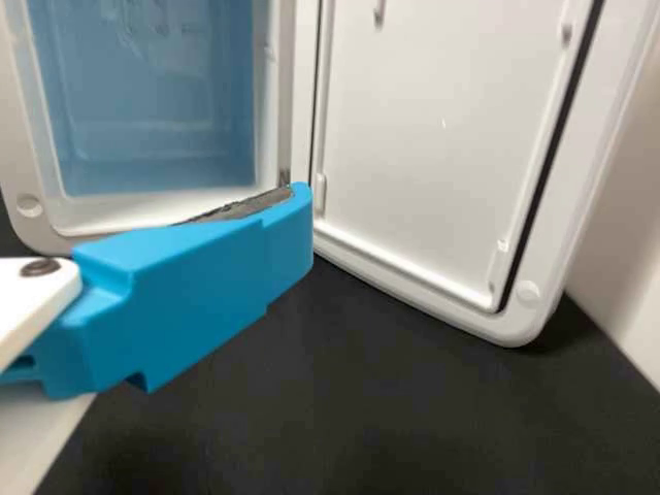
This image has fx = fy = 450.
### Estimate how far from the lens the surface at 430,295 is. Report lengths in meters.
Looks like 0.376 meters.

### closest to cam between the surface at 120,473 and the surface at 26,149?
the surface at 120,473

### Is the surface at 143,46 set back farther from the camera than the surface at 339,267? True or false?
True.

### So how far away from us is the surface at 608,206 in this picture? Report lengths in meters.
It's about 0.390 meters away.

